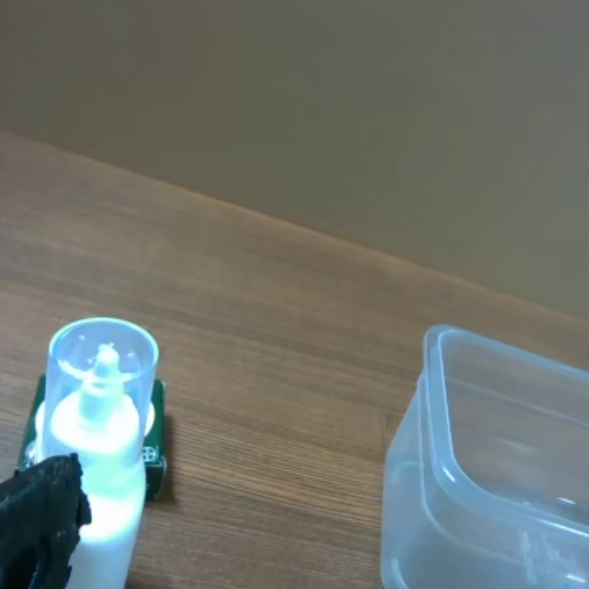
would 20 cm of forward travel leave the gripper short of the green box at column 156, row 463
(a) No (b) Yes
a
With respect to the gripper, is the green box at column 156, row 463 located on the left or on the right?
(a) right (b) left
b
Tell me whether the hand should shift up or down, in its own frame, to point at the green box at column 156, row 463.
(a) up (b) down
b
